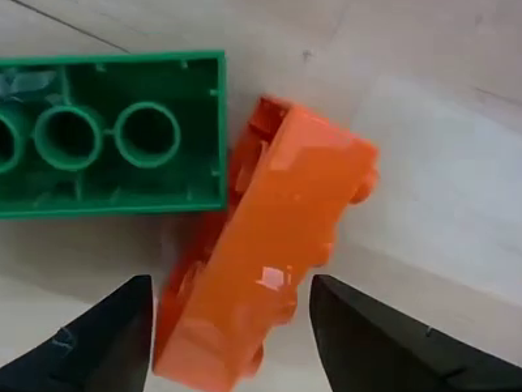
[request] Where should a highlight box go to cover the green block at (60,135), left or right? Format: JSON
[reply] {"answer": "left"}
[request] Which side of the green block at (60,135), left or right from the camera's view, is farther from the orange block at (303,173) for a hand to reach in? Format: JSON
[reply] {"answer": "left"}
